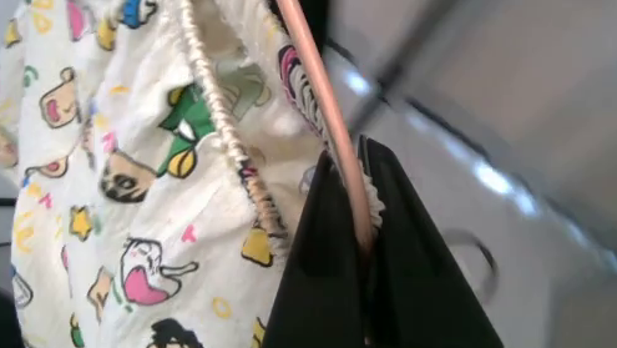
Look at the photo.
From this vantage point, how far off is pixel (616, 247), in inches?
Looks like 56.8 inches.
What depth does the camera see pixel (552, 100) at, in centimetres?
It's about 125.6 centimetres away.
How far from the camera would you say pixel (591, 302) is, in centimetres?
Its depth is about 142.4 centimetres.
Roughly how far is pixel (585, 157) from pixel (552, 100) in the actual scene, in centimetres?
That's roughly 22.9 centimetres.
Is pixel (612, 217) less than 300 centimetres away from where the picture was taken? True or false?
true
